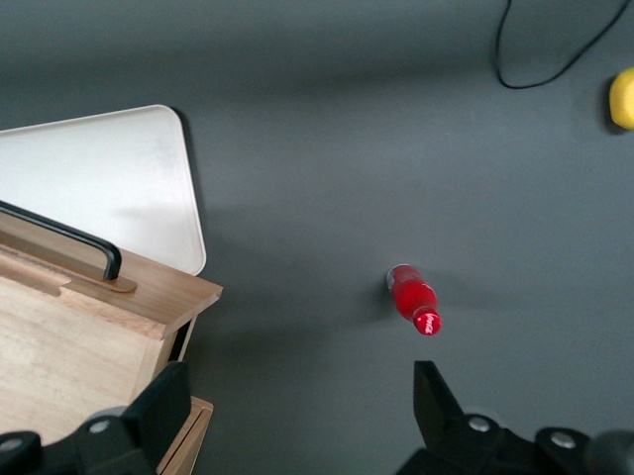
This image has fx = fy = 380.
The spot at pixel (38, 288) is 37 centimeters above the table.
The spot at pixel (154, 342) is 37 centimeters above the table.
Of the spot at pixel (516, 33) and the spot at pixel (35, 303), the spot at pixel (516, 33) is lower.
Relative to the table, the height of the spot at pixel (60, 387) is 37 centimeters.
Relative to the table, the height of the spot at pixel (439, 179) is 0 centimeters.
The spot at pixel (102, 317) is 37 centimeters above the table.
